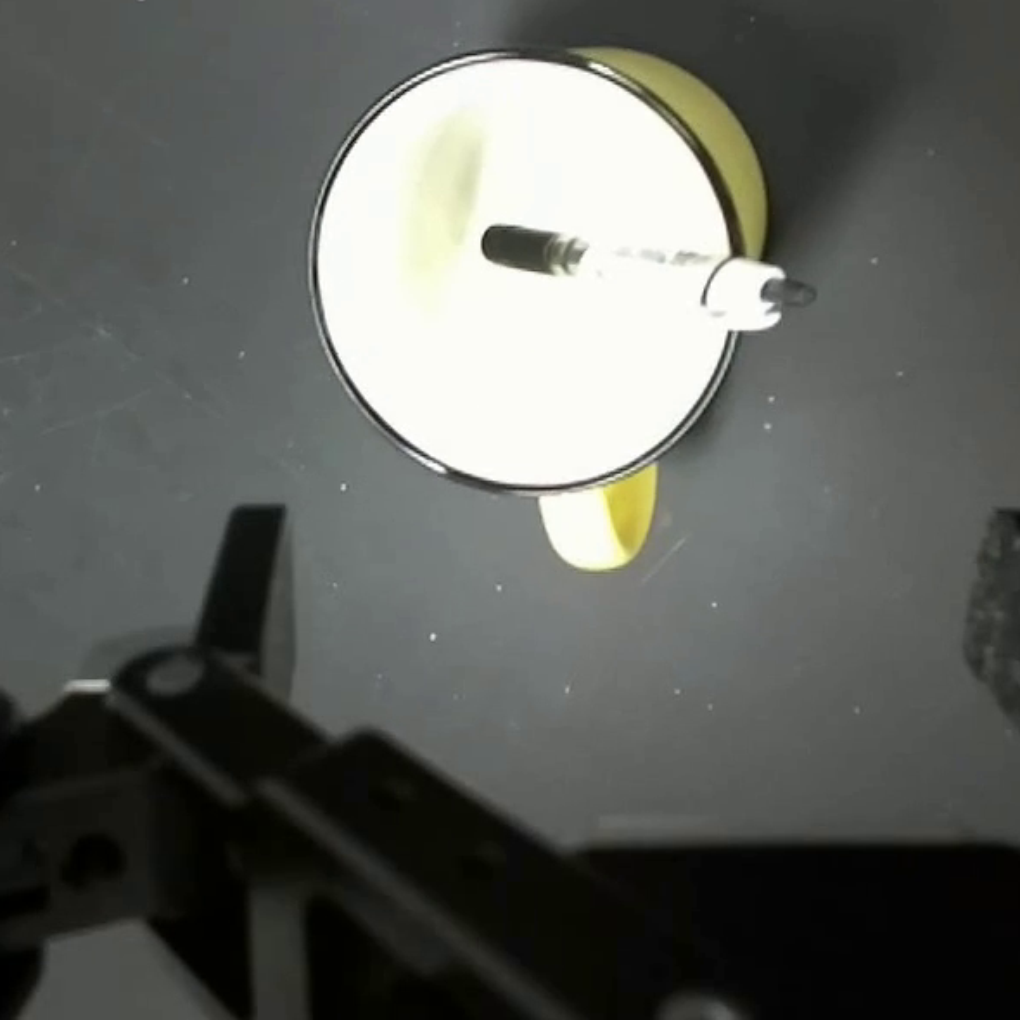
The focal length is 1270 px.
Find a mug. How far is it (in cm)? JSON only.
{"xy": [583, 135], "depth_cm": 28.6}
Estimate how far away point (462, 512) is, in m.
0.403
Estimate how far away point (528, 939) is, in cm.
7.6
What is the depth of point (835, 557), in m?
0.364
